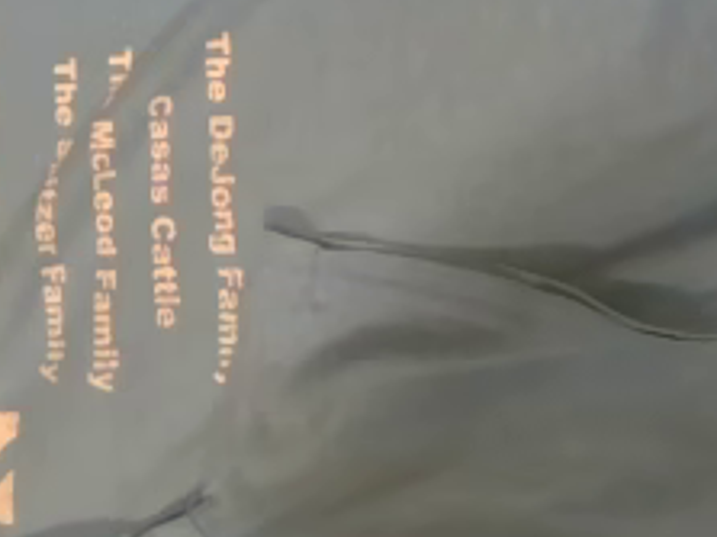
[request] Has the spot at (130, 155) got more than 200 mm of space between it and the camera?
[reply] yes
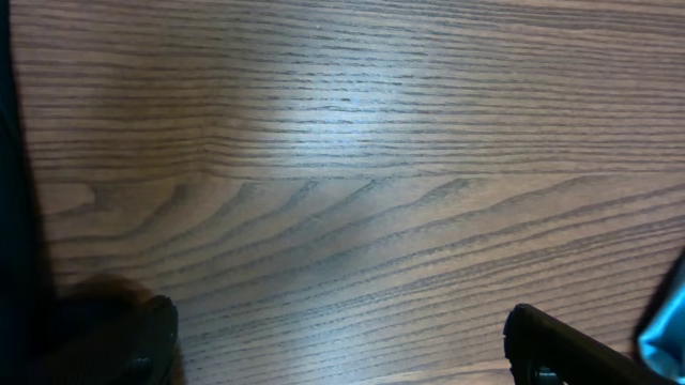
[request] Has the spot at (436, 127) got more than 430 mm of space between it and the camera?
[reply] no
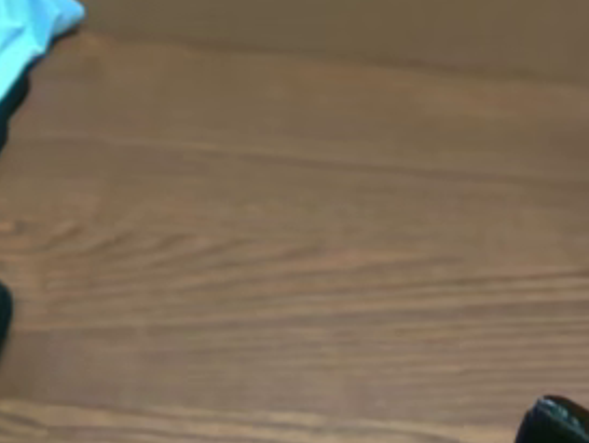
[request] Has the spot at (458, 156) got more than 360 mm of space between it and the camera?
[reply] yes
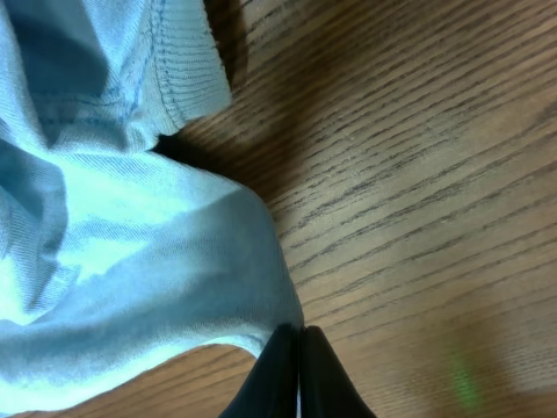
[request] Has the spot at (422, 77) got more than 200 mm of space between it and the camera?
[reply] no
